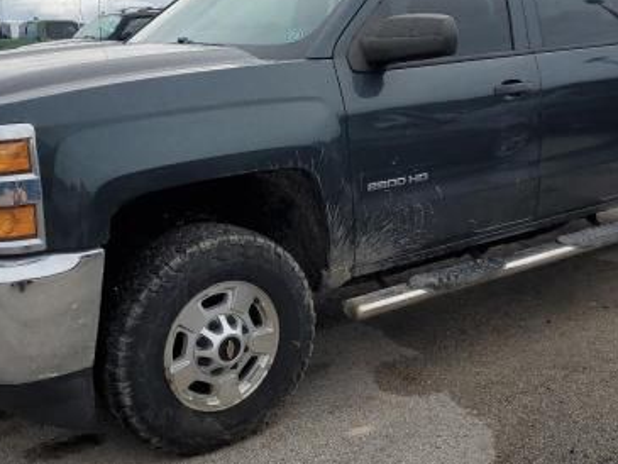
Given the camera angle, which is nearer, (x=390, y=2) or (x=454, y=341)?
(x=390, y=2)

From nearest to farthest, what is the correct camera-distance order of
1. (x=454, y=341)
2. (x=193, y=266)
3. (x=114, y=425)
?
(x=193, y=266)
(x=114, y=425)
(x=454, y=341)

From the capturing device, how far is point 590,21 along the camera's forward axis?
460 cm

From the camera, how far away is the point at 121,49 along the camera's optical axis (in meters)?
3.76

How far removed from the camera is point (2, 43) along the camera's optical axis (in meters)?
22.8

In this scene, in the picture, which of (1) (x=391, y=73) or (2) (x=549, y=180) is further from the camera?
(2) (x=549, y=180)

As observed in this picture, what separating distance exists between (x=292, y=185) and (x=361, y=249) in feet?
1.37

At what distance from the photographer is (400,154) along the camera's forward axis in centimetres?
363

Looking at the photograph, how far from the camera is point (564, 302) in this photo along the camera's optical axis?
504 cm

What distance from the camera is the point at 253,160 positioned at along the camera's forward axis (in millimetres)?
3197

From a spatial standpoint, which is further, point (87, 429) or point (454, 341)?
point (454, 341)

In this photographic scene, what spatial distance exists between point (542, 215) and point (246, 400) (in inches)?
72.7

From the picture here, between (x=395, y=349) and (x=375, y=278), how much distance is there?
45 cm

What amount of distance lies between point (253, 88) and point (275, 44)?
1.44 ft

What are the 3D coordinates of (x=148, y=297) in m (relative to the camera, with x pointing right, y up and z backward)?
(-0.54, -0.22, -3.03)

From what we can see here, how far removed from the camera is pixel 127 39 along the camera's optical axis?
4400mm

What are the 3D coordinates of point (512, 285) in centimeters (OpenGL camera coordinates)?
(121, -32, -539)

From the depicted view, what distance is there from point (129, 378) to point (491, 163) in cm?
187

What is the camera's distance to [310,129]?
334 cm

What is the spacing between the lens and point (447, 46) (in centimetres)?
349

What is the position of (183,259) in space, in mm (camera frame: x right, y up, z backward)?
(-426, -94, -3087)

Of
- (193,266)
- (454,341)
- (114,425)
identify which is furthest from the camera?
(454,341)

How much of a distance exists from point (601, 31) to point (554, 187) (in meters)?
0.93
